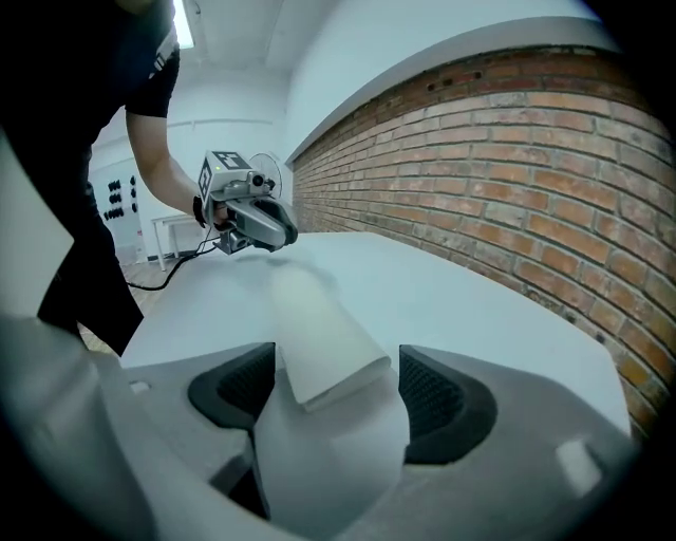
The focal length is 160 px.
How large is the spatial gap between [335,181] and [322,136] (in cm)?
55.6

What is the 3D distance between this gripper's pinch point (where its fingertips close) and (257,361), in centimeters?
5.2

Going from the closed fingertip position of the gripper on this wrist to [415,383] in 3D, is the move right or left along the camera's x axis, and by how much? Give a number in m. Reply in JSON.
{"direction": "right", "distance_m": 0.046}

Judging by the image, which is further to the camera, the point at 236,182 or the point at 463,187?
the point at 463,187

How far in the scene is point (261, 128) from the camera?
5.697ft

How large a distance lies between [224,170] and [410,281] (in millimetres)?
338

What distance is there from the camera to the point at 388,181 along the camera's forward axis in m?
0.67

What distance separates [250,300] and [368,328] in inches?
5.82

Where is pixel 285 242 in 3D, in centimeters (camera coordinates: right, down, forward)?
(-5.9, -3.1, 18.1)

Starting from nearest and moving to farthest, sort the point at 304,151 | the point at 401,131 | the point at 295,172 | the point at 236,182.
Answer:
the point at 236,182, the point at 401,131, the point at 304,151, the point at 295,172

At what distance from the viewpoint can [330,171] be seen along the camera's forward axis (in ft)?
3.85

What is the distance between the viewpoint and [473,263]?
15.87 inches

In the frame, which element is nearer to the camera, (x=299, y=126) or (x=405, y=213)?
(x=405, y=213)

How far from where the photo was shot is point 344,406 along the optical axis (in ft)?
0.28

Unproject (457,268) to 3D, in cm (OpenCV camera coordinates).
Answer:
(30.5, 0.0, 34.3)

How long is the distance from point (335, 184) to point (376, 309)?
1166mm

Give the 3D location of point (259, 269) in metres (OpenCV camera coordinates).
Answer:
(-0.139, 0.002, 0.273)

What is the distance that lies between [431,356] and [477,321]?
18.2 centimetres

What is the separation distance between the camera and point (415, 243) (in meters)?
0.60

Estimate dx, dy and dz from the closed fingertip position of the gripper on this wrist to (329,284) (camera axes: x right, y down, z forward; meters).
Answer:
(-0.004, -0.029, 0.135)

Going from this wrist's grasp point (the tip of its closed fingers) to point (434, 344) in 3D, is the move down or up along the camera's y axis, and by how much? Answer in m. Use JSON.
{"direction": "down", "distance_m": 0.025}

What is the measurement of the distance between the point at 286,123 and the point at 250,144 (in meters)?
0.60

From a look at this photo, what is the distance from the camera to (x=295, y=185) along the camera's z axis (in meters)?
2.23

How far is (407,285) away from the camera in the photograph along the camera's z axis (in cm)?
25.2

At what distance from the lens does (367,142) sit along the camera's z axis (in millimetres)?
740

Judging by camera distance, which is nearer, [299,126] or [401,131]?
[401,131]

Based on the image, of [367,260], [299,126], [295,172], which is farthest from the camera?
[295,172]
